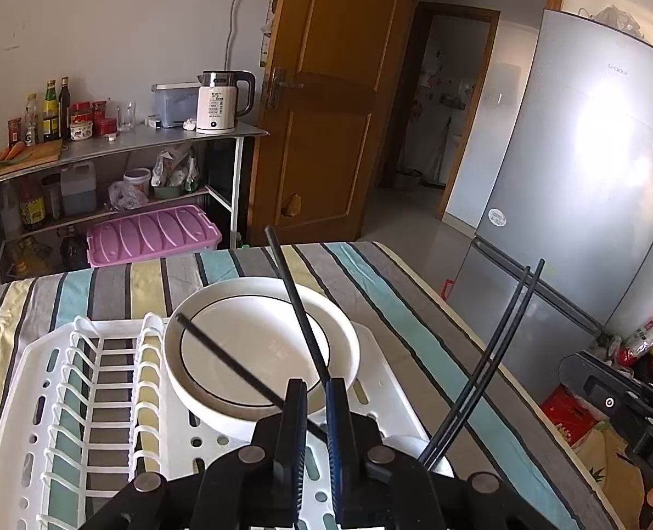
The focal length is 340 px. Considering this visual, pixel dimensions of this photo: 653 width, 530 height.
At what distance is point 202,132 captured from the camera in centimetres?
110.2

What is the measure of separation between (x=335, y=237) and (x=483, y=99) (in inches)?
69.73

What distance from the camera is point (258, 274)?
17.89 inches

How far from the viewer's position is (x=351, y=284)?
1.595ft

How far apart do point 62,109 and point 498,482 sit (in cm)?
155.8

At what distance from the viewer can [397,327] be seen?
1.383ft

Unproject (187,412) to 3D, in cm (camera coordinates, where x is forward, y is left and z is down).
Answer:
(25.8, 12.2, 12.8)

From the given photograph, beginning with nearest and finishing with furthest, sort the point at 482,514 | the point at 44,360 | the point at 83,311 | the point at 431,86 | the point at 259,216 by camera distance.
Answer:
1. the point at 482,514
2. the point at 44,360
3. the point at 83,311
4. the point at 259,216
5. the point at 431,86

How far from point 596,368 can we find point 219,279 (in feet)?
1.356

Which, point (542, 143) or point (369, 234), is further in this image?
point (369, 234)

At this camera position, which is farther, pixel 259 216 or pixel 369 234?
pixel 369 234

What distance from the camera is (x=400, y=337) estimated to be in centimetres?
40.6

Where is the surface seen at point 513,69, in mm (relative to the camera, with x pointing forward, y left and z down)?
(2010, -1443, -1569)

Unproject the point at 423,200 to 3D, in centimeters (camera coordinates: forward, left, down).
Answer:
(334.0, -99.0, -67.7)

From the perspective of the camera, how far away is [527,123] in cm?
74.8

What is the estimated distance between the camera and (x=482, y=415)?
0.320m

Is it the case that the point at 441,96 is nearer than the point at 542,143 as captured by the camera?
No

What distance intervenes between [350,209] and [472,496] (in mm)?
1948

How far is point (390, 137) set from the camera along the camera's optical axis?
307.2cm

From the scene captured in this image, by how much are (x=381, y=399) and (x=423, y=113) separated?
142.51 inches

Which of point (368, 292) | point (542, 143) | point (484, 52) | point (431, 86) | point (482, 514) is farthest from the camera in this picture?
point (431, 86)

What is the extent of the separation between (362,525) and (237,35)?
1772 millimetres

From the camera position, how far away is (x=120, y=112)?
112.8 centimetres
